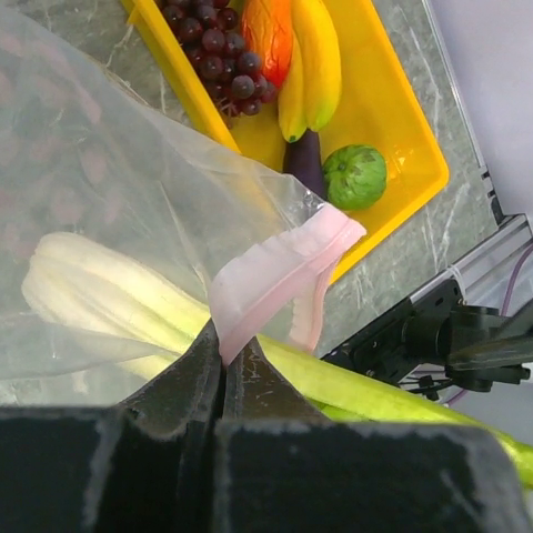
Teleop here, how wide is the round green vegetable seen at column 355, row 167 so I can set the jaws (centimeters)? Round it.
approximately 6 centimeters
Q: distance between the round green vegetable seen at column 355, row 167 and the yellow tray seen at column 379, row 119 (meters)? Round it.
approximately 0.11 meters
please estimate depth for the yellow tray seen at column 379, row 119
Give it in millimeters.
approximately 574 millimeters
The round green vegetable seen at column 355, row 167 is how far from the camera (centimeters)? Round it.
approximately 50 centimeters
